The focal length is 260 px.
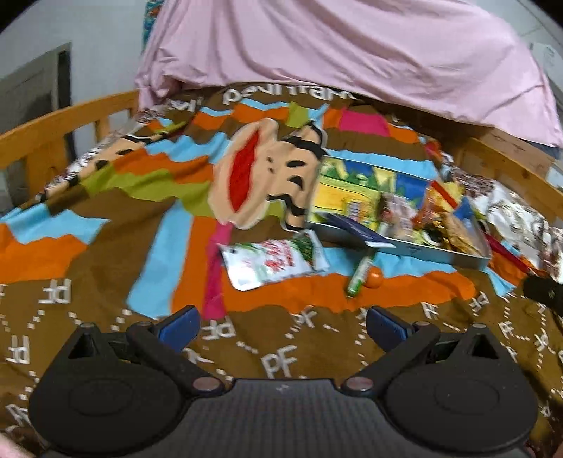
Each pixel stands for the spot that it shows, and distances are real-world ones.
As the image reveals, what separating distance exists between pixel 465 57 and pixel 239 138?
0.750 meters

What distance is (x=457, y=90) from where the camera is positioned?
0.571 metres

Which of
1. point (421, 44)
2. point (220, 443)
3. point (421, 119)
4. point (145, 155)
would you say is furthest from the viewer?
point (421, 119)

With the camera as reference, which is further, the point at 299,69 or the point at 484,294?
the point at 299,69

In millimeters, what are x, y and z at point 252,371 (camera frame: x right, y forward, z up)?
(-27, 206, -109)

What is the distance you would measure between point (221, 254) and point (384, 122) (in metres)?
0.613

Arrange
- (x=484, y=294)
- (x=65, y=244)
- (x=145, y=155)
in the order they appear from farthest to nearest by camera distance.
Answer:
(x=145, y=155) > (x=484, y=294) > (x=65, y=244)

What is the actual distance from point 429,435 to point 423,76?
86.1 centimetres

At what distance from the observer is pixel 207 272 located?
28.8 cm

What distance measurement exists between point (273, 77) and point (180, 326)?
77.7cm

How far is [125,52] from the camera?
30.40 inches

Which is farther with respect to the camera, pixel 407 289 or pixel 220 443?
pixel 407 289

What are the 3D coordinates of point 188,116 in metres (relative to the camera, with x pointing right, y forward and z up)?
(-0.249, 0.596, 0.336)

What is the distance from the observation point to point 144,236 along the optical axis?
0.950 feet

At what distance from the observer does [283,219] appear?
0.431 m

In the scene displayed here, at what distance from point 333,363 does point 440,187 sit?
379mm

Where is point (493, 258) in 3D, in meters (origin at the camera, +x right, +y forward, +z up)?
(0.405, 0.381, -0.027)

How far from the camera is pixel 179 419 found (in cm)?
4.5

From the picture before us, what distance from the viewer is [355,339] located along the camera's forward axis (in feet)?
0.844

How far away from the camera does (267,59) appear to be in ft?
2.181

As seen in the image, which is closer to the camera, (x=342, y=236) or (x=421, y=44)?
(x=342, y=236)

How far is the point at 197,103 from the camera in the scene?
628 millimetres

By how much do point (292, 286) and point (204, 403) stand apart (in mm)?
264
